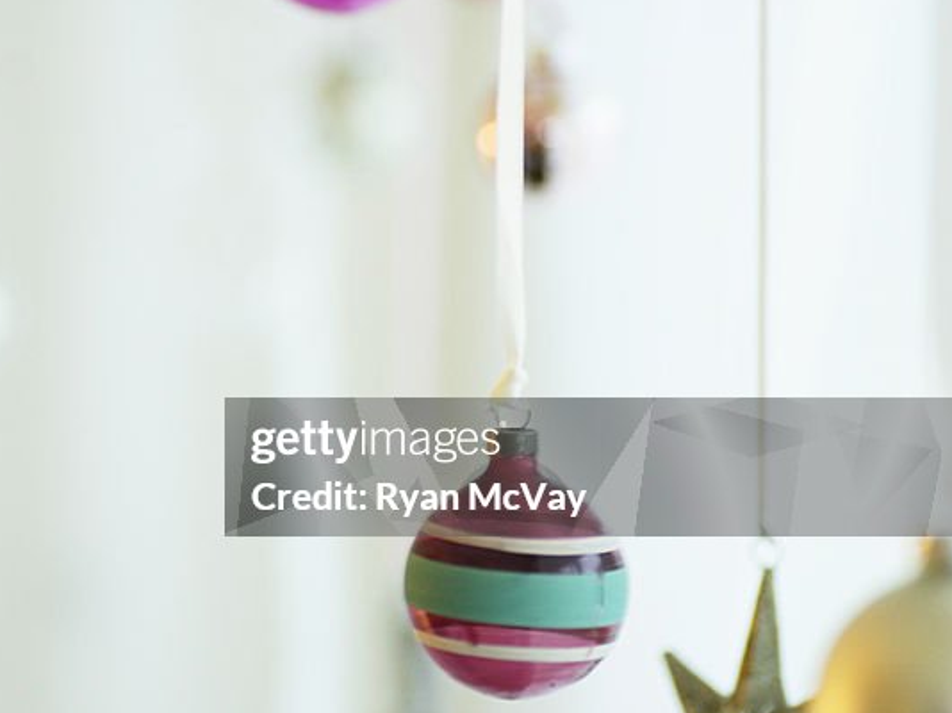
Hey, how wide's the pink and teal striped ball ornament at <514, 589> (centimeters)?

5.3 cm

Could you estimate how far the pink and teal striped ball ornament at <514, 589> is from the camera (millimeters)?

670 mm

